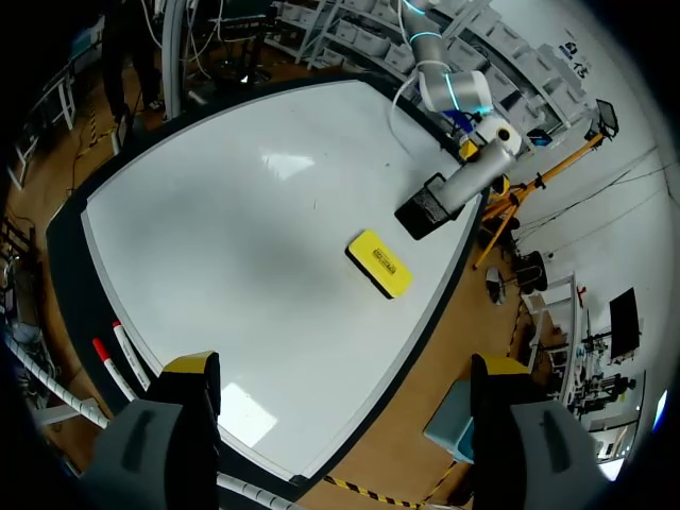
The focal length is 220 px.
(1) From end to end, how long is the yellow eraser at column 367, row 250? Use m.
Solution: 0.110 meters
